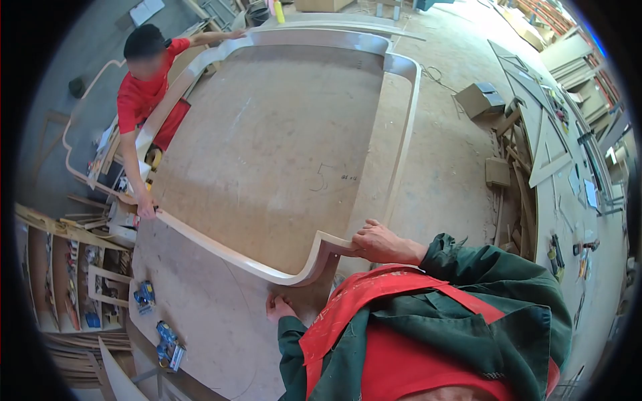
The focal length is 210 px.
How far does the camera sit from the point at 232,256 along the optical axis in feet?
1.772

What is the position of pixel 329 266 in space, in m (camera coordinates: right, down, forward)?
(0.003, 0.178, 0.625)

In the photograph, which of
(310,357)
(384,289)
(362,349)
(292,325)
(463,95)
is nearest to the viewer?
(362,349)

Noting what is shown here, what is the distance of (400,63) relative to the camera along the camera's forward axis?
0.732 m

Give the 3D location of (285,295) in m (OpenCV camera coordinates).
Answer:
(-0.136, 0.276, 0.604)

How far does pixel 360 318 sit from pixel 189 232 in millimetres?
598

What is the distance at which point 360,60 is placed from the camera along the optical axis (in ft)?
2.852

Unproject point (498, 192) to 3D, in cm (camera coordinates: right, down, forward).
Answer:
(154.8, -14.9, 139.4)

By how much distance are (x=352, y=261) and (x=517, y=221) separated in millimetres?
1593

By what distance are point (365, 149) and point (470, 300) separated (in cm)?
62.5

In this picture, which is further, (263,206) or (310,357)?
(263,206)

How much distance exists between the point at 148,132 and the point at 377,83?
127.3cm

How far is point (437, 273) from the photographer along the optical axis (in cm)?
36.5

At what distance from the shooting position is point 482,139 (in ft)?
5.177

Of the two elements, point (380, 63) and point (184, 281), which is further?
point (380, 63)

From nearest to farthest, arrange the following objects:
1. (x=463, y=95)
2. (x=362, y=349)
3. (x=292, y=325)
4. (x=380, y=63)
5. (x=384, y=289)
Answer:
(x=362, y=349), (x=384, y=289), (x=292, y=325), (x=380, y=63), (x=463, y=95)

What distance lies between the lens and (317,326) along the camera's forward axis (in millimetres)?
357

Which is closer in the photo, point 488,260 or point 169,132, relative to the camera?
point 488,260

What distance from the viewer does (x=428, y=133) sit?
1.633 metres

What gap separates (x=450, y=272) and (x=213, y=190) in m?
0.816

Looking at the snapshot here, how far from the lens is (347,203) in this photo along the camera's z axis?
2.219 feet

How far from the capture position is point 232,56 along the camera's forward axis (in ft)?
3.188

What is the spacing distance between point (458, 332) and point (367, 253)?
0.328m
